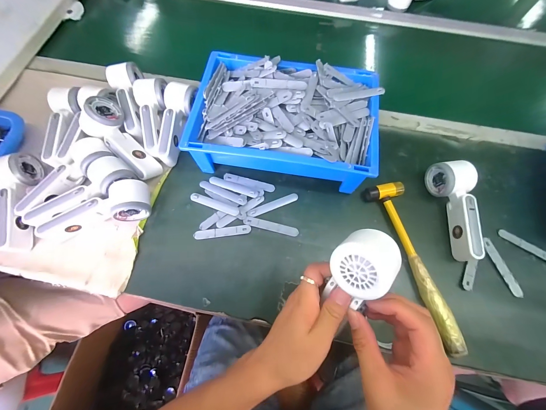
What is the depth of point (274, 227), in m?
0.408
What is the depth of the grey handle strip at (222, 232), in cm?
40.6
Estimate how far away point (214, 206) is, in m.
0.421
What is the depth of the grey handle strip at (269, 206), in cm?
42.7
